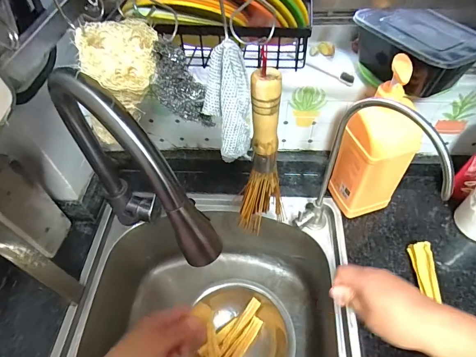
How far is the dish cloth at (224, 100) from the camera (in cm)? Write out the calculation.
Opposite edges: (225, 38), (229, 162)
Real size across the line of sight ≈ 11.4 cm
Size in the image = √((229 - 225)² + (162 - 38)²) = 124 px
Focal length ≈ 330 px
Depth = focal length × real size / size in the image = 330 × 11.4 / 124 = 30.3 cm
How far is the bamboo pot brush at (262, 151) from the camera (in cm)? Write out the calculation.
Opposite edges: (265, 45), (250, 230)
Real size across the line of sight ≈ 21.9 cm
Size in the image = √((265 - 250)² + (230 - 45)²) = 186 px
Depth = focal length × real size / size in the image = 330 × 21.9 / 186 = 38.9 cm
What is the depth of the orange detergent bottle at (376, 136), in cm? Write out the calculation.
Opposite edges: (412, 64), (334, 200)
Real size across the line of sight ≈ 25.1 cm
Size in the image = √((412 - 334)² + (200 - 64)²) = 157 px
Depth = focal length × real size / size in the image = 330 × 25.1 / 157 = 52.8 cm
